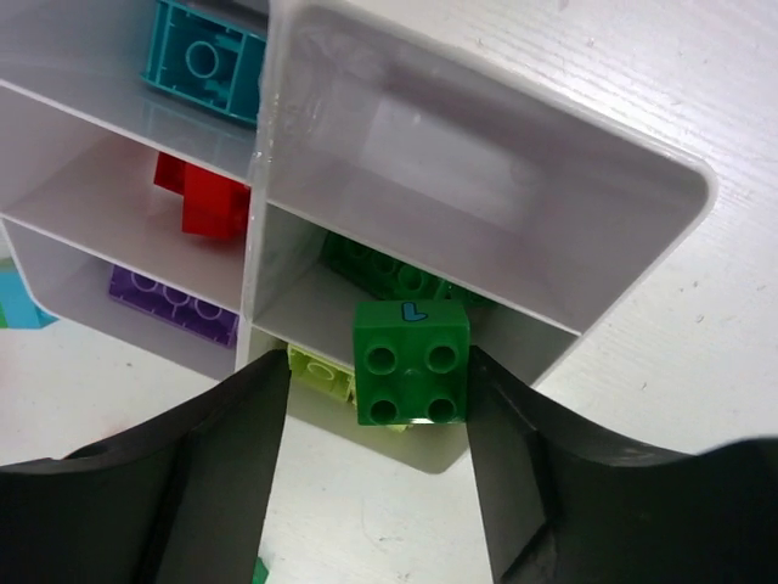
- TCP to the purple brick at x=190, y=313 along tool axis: 5.6 cm
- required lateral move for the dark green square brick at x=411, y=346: right
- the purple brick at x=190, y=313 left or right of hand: left
